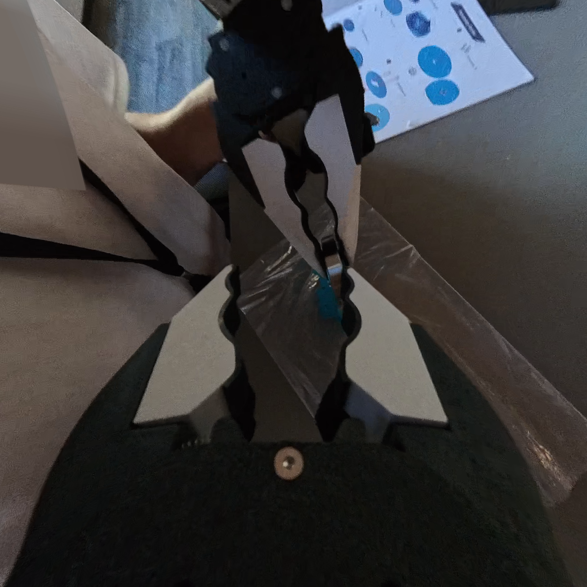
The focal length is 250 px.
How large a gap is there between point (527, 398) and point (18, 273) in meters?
0.36

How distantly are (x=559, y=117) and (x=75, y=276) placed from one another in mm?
447

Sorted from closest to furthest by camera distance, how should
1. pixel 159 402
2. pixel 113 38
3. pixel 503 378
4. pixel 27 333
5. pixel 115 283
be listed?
pixel 159 402, pixel 27 333, pixel 115 283, pixel 503 378, pixel 113 38

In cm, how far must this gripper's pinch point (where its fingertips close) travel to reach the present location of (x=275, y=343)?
11.9

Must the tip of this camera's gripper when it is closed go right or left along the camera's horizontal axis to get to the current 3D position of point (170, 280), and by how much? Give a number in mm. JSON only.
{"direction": "left", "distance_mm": 108}

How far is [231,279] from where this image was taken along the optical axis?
0.12 metres

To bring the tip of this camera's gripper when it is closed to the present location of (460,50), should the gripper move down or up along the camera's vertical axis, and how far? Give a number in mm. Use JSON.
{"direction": "up", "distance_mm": 265}

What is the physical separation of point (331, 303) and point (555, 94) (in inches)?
12.97

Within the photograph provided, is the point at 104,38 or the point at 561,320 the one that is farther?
the point at 104,38

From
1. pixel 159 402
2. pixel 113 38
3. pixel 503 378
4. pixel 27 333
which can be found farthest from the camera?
pixel 113 38

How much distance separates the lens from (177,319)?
94 millimetres

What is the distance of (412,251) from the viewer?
244mm

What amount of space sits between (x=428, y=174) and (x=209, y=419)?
0.30m

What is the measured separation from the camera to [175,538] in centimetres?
4.1

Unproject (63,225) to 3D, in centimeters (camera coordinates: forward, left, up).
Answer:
(15.5, 14.5, 4.3)

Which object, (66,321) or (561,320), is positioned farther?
(561,320)

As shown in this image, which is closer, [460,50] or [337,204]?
[337,204]

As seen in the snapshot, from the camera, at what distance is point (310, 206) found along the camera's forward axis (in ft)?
0.91

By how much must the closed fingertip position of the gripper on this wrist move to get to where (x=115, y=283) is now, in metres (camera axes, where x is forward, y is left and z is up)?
(0.022, 0.125, -0.008)

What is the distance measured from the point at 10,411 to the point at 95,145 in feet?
0.59

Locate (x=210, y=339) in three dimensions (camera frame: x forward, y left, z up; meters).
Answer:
(0.085, 0.028, -0.016)

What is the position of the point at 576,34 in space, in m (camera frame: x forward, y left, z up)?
(0.264, -0.303, 0.277)

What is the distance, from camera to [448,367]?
0.07 metres

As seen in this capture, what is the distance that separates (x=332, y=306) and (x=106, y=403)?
142 millimetres

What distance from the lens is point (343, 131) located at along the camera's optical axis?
0.15 metres

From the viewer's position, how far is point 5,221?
13.4 cm

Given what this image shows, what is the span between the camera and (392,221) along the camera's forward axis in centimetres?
25.6
